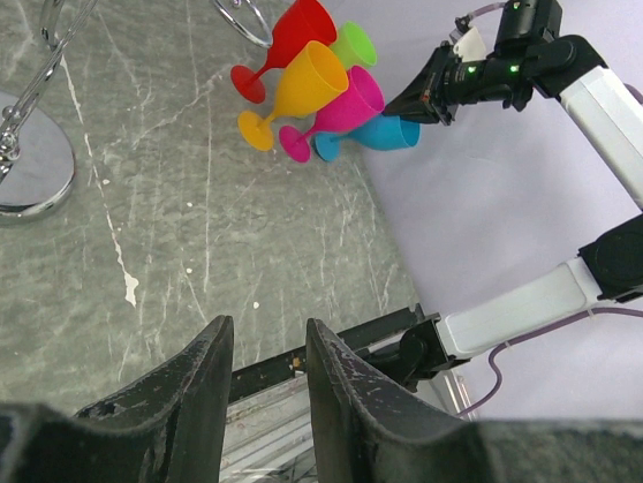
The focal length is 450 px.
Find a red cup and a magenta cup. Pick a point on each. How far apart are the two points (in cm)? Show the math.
Red cup: at (305, 22), depth ≈ 64.6 cm
Magenta cup: at (362, 100), depth ≈ 66.6 cm
Gap in the image plane ≈ 13.7 cm
Depth gap = 66.6 - 64.6 = 2.0 cm
Distance = sqrt(gap in the image plane^2 + depth gap^2) = sqrt(13.7^2 + 2.0^2) = 13.8 cm
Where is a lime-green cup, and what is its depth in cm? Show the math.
Location: (355, 48)
Opposite edges: (340, 29), (367, 67)
Apparent size = sqrt((367 - 340)^2 + (67 - 29)^2) = 47 px
Real size ≈ 7.4 cm
Depth = focal length * real size / apparent size = 450 * 7.4 / 47 = 70.9 cm
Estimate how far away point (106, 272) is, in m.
0.48
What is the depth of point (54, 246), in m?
0.46
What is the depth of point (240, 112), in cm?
73.3
